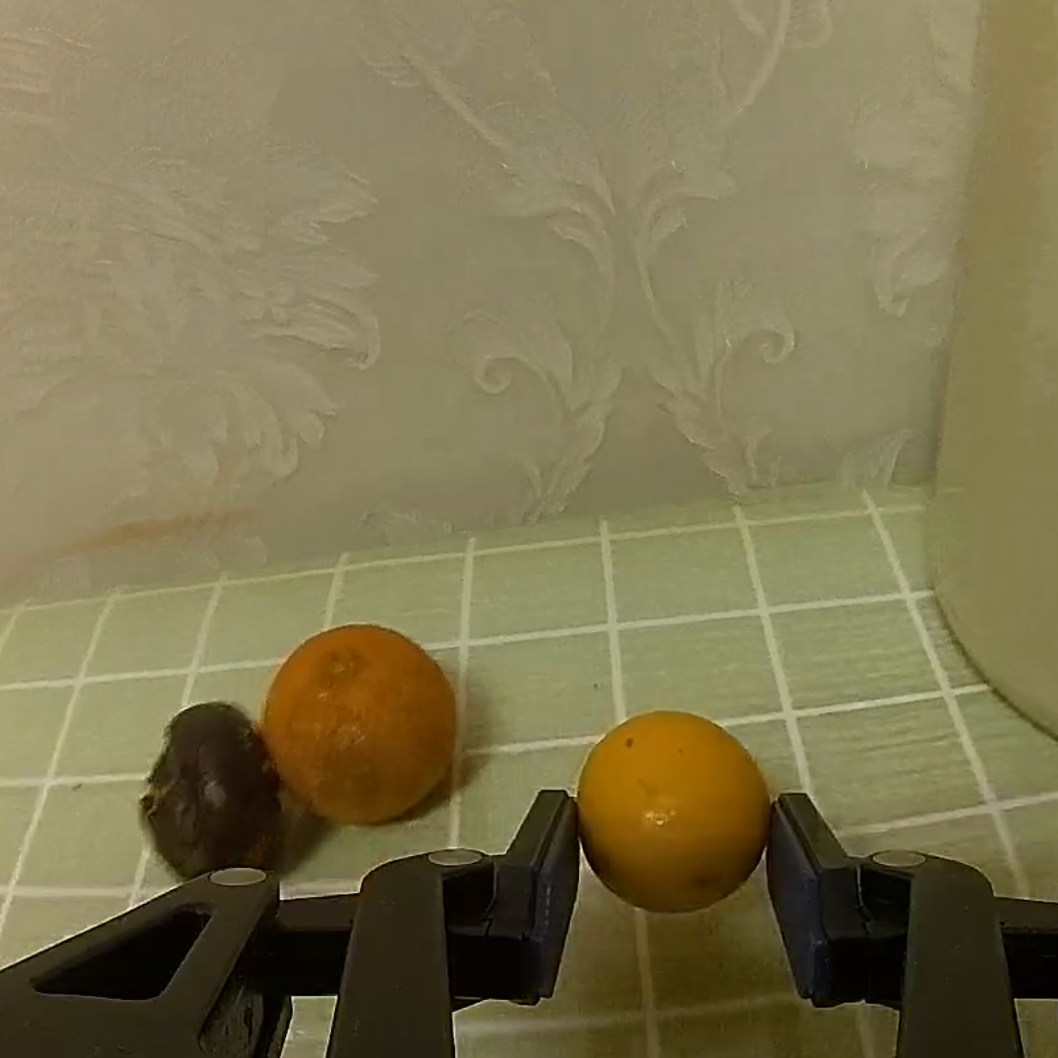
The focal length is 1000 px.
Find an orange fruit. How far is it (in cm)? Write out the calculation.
Position in the image: (356, 724)
Edge pixels: (291, 654), (429, 792)
Size in pixels = sqrt((429 - 291)^2 + (792 - 654)^2) = 195 px
Real size: about 4.0 cm
Distance = focal length * real size / size in pixels = 1000 * 4.0 / 195 = 20.5 cm
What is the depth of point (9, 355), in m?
0.24
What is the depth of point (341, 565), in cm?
27.2
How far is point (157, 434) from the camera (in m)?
0.26
